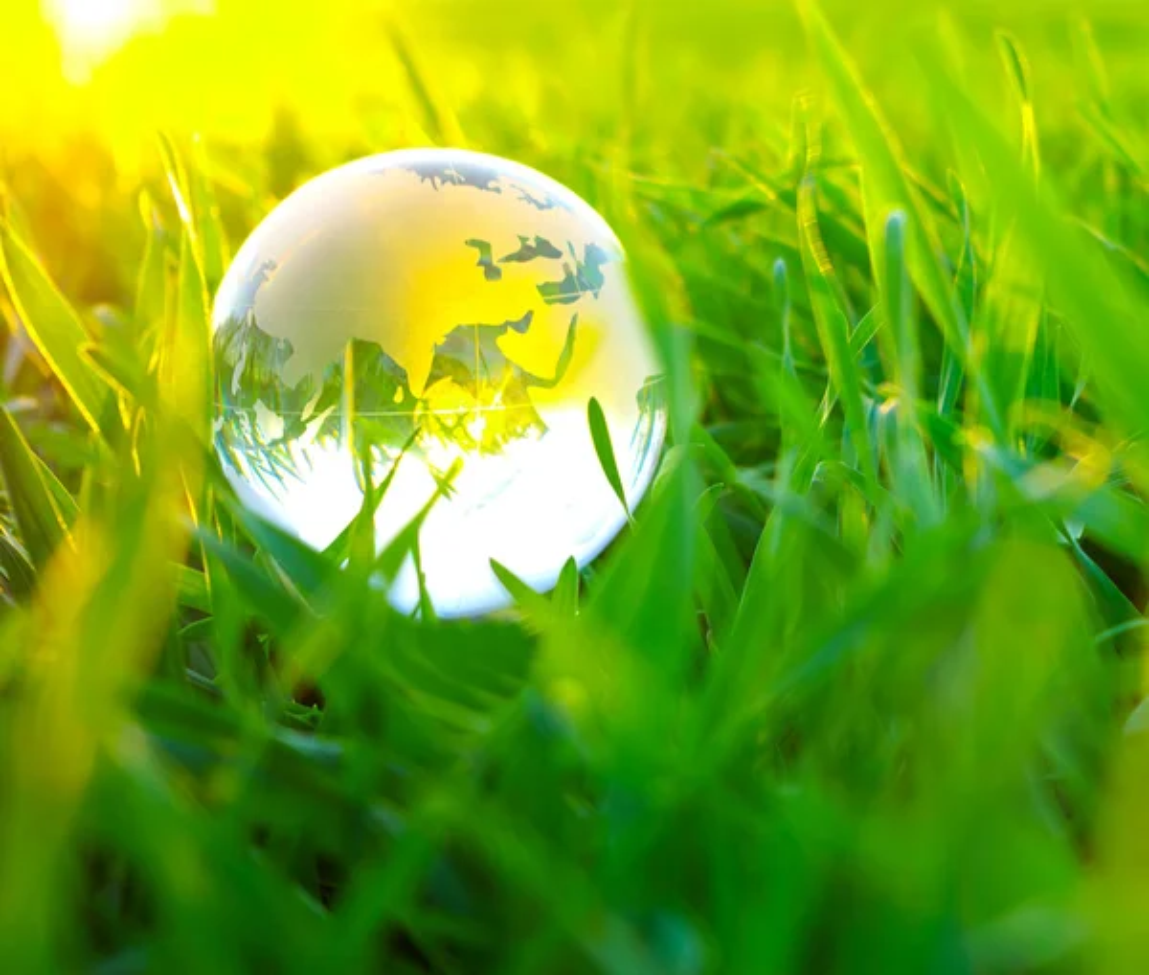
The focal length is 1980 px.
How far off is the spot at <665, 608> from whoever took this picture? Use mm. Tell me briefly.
Looking through the camera, the spot at <665, 608> is about 193 millimeters away.
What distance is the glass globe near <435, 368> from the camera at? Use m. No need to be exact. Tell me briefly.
The camera is separated from the glass globe near <435, 368> by 0.25 meters.
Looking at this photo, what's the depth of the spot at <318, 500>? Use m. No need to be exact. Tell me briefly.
Measured from the camera, the spot at <318, 500> is 0.25 meters away.
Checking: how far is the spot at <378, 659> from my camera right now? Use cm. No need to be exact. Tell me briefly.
Seen from the camera, the spot at <378, 659> lies at a depth of 20 centimeters.
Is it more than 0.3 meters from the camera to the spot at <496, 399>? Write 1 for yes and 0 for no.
0
